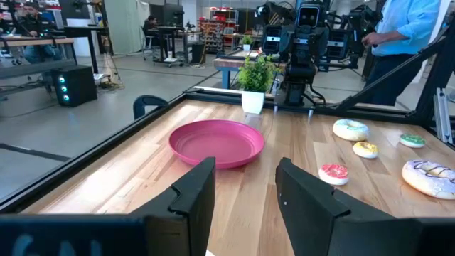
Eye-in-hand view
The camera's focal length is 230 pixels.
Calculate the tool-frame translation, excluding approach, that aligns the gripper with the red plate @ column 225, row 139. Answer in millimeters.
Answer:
Left 22 mm and down 145 mm.
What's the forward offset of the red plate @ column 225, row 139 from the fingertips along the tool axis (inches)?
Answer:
15 in.
